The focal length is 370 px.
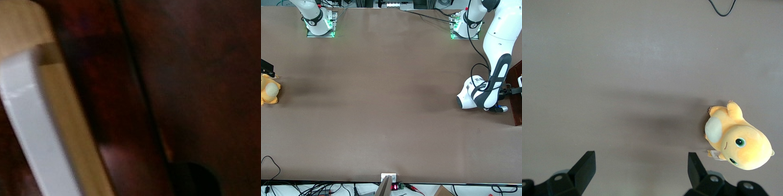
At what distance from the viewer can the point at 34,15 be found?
0.15 m

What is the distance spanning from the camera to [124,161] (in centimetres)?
17.0

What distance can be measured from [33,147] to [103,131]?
0.134 feet

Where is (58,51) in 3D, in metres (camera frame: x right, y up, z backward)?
(-0.030, 0.019, -0.155)

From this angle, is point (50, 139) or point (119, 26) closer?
point (50, 139)

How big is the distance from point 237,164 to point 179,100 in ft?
0.14

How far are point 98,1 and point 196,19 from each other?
0.04 m

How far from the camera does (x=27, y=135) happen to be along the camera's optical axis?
0.13 metres

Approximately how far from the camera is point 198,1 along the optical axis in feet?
0.52

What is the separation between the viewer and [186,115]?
0.550ft

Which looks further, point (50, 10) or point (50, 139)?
point (50, 10)

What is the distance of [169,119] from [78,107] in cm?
4.1

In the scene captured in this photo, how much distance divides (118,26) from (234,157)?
8.0cm

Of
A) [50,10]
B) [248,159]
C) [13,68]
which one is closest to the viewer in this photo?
[13,68]

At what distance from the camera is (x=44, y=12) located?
0.498 feet

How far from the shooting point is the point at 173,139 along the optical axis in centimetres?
17.0

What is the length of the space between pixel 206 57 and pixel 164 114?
0.100 ft

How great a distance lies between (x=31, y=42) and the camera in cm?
15.3

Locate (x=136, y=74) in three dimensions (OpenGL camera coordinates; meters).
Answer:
(0.003, 0.010, -0.162)

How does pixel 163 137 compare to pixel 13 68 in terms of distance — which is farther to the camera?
pixel 163 137

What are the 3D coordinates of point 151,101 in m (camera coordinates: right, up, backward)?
(0.009, -0.002, -0.165)

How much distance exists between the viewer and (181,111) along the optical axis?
0.549 ft

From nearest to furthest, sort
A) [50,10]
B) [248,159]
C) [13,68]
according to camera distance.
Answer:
[13,68], [50,10], [248,159]
